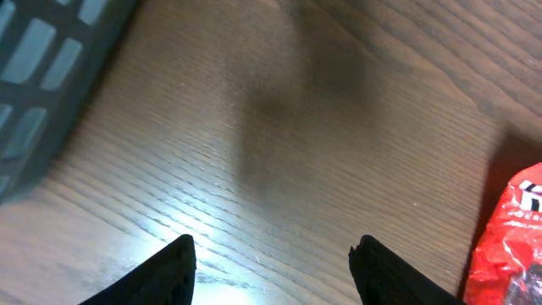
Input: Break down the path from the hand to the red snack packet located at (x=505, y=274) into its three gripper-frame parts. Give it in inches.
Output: 6.2 inches right, 3.3 inches down and 2.4 inches forward
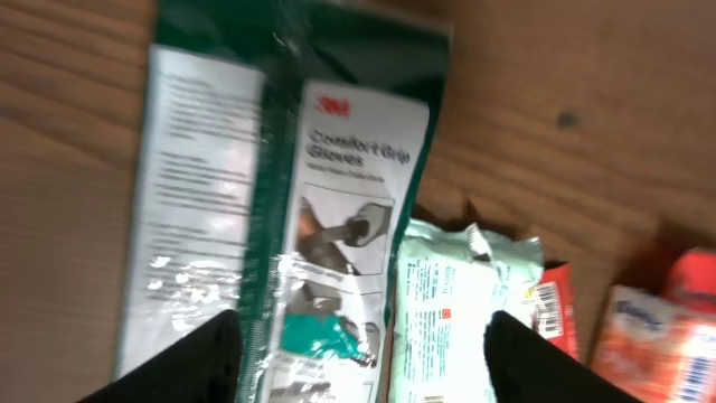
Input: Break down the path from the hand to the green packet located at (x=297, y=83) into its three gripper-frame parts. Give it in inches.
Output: 1.1 inches left, 1.9 inches up and 4.0 inches forward
